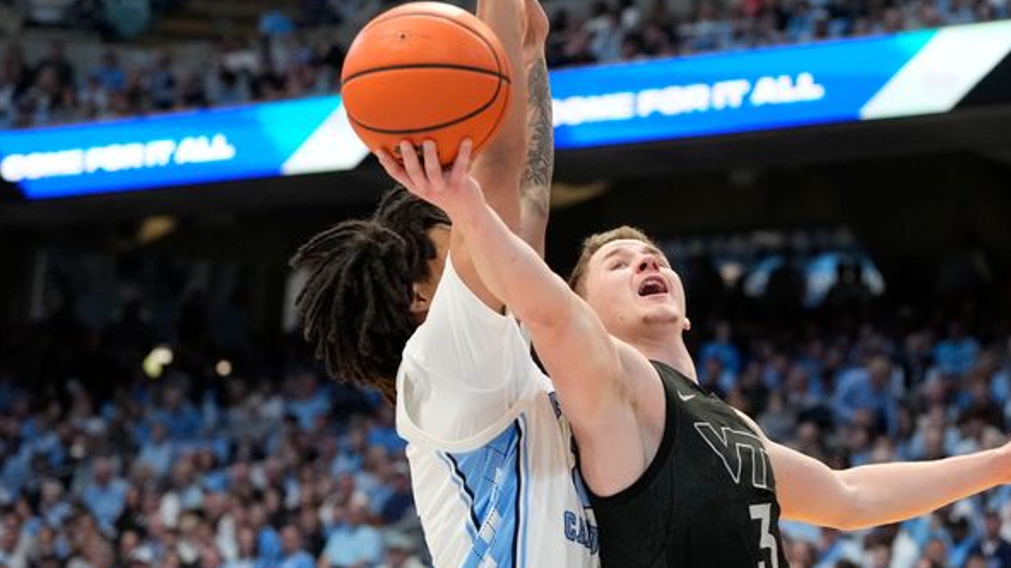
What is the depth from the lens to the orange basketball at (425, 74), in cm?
370.1
